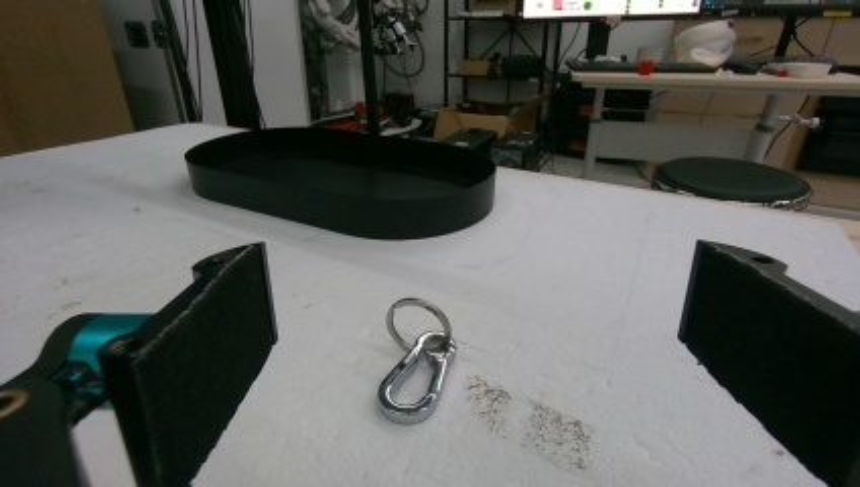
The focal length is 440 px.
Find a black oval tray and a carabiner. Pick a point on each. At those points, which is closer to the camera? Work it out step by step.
Black oval tray: pixel (390, 187), depth ~ 39.9 cm
Carabiner: pixel (435, 348), depth ~ 19.3 cm
Compare the depths: 19.3 < 39.9
Closer to the camera: carabiner
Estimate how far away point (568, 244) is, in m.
0.295
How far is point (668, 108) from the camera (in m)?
2.169
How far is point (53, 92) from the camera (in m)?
1.341
